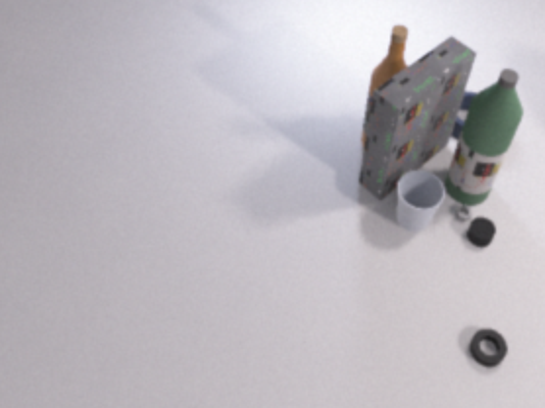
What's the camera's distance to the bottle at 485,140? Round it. 108 centimeters.
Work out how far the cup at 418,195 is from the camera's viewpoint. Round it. 121 centimeters.
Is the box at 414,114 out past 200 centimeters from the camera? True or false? False.
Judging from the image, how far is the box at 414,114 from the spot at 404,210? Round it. 18 centimeters.
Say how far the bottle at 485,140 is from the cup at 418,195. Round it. 18 centimeters.
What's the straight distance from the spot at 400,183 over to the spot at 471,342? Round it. 29 centimeters.
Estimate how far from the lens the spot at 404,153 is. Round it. 117 centimeters.
